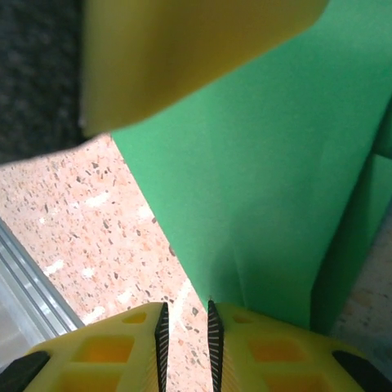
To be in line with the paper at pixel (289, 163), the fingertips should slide 0.020 meters to the right.
